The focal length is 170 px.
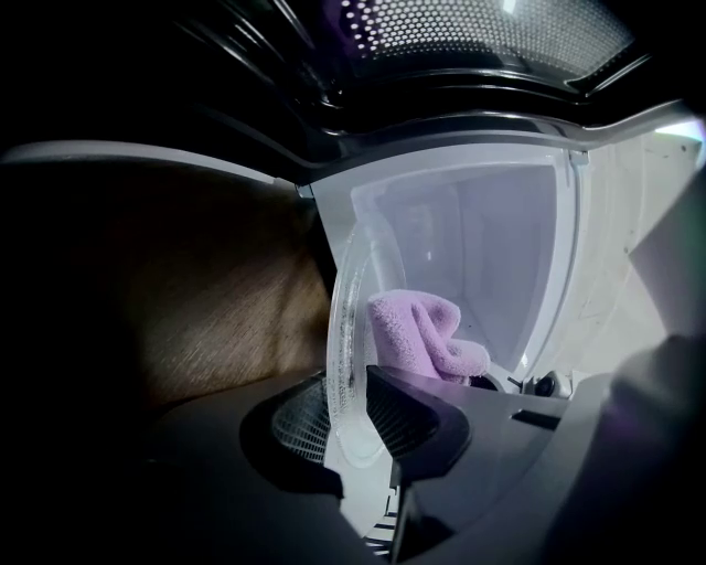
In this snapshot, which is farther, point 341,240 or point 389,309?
point 341,240

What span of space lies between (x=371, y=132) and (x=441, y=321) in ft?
0.435

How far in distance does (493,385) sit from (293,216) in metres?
0.214

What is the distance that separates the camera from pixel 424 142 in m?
0.075

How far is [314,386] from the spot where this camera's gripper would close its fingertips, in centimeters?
3.9

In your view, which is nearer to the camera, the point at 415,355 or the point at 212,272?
the point at 212,272

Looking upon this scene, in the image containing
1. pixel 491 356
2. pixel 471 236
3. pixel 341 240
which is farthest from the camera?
pixel 471 236

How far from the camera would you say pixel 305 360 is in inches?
4.75

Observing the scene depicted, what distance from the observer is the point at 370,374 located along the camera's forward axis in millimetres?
95

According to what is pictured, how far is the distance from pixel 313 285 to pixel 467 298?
1.229ft

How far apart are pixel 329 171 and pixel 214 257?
0.274ft

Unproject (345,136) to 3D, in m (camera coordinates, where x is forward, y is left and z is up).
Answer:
(0.063, 0.003, 0.070)

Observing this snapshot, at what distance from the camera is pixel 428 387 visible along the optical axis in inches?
2.64

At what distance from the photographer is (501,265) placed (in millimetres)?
228

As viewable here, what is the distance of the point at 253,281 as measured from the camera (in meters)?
0.085

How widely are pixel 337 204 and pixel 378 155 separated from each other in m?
0.051

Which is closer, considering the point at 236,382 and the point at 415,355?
the point at 236,382

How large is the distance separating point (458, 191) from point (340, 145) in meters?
0.338

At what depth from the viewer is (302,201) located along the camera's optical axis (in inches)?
5.54

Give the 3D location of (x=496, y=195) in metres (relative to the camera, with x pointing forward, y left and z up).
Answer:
(0.197, -0.228, 0.142)

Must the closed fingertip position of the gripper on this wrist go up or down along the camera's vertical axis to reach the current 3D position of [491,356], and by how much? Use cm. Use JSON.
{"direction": "down", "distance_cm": 7.0}

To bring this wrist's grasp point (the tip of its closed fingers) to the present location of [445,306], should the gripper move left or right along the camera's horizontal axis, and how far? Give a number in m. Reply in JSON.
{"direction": "right", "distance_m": 0.067}

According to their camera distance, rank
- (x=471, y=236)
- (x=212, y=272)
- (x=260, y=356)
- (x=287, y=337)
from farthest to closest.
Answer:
(x=471, y=236)
(x=287, y=337)
(x=260, y=356)
(x=212, y=272)

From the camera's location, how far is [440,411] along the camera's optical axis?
0.050 meters

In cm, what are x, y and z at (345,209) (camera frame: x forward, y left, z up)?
(12.5, 0.6, 6.0)

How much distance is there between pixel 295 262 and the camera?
0.125 m

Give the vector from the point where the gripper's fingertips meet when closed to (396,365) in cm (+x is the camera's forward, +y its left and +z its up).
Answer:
(-2.2, -1.7, 0.8)
